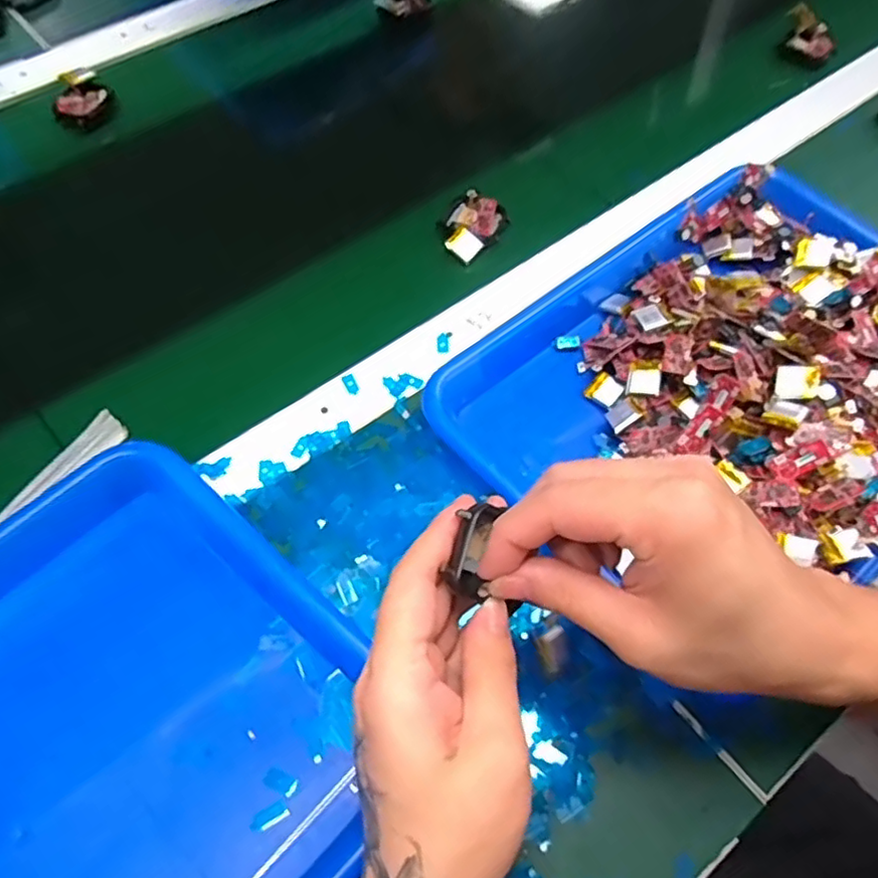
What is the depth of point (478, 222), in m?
0.463
